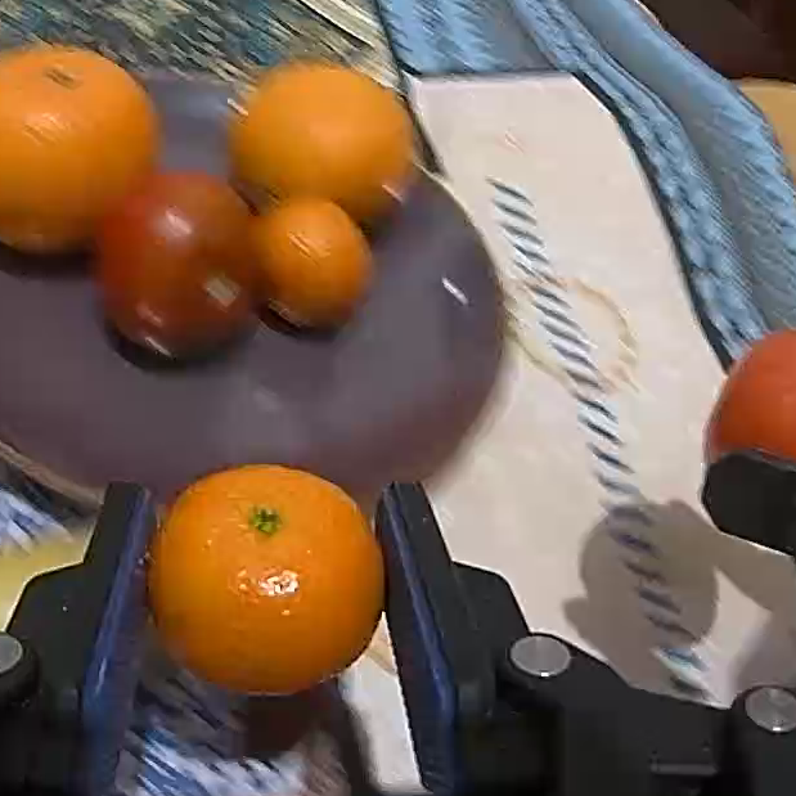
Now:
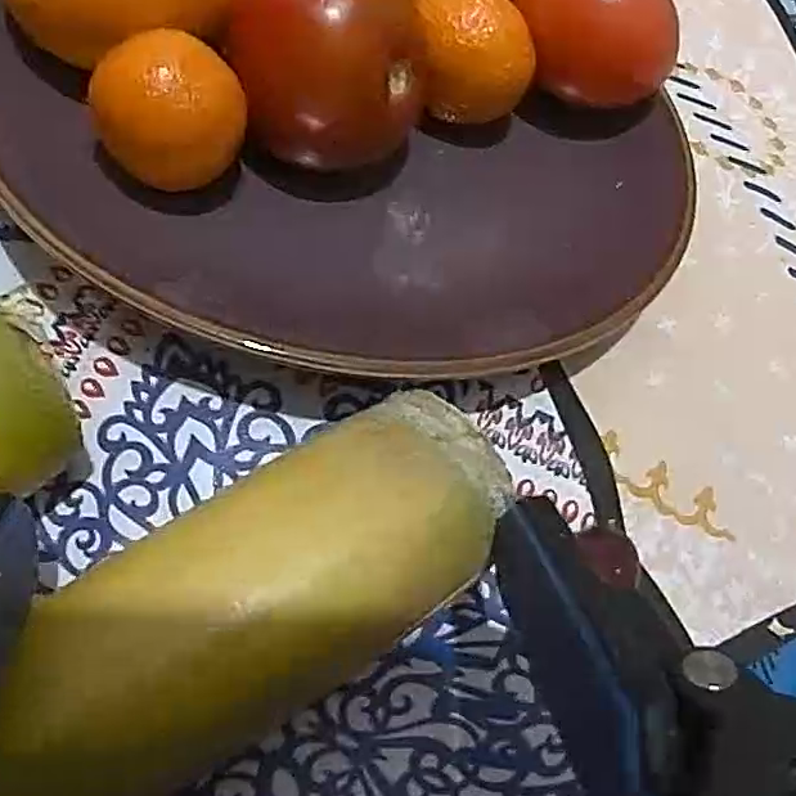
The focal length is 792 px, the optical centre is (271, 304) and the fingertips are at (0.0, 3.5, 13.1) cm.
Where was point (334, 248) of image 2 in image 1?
[153, 414]
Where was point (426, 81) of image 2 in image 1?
[256, 287]
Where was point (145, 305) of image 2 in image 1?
out of view
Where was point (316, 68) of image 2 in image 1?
[151, 273]
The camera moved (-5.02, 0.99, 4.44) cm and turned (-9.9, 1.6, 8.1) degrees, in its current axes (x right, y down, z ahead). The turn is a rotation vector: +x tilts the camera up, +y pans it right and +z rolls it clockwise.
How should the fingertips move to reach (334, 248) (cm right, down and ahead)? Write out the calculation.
Match in image 1: (153, 414)
Lens distortion: small
Corrected for the turn = (153, 414) rotated by (9.9, -1.6, -8.1) degrees = (139, 294)
Shift in x = 139 - 334 = -195 px
Pixels from centre = 139 - 271 = -132 px
Depth = (focal length * move right - pixels from centre * move ahead) / shift = (792 * (-5.02) - (-132) * 4.44) / (-195) = (-3975.84 - (-586.08)) / (-195) = -3389.76 / (-195) = 17.4 cm
Right of the camera = (x - centre x) * depth / focal length = (334 - 271) * 17.4 / 792 = 1.4 cm
Down from the camera = (y - centre y) * depth / focal length = (248 - 304) * 17.4 / 792 = -1.2 cm
From the fingertips = (right, down, depth) - fingertips = (1.4, -1.2, 17.4) - (0.0, 3.5, 13.1) = (1.4, -4.7, 4.3) cm
If I closed now, would that point be between the fingertips? no
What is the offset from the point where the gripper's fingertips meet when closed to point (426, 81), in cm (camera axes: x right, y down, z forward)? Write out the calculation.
Match in image 1: (256, 287)
Lens distortion: small
Corrected for the turn = (256, 287) rotated by (9.9, -1.6, -8.1) degrees = (221, 153)
Shift in x = 221 - 426 = -205 px
Pixels from centre = 221 - 271 = -50 px
Depth = (focal length * move right - pixels from centre * move ahead) / shift = (792 * (-5.02) - (-50) * 4.44) / (-205) = (-3975.84 - (-222)) / (-205) = -3753.84 / (-205) = 18.3 cm
Right of the camera ~ 3.7 cm
Down from the camera ~ -5.4 cm
From the fingertips = (right, down, depth) - fingertips = (3.7, -5.4, 18.3) - (0.0, 3.5, 13.1) = (3.7, -8.9, 5.2) cm
If I closed now, would that point be between the fingertips? no
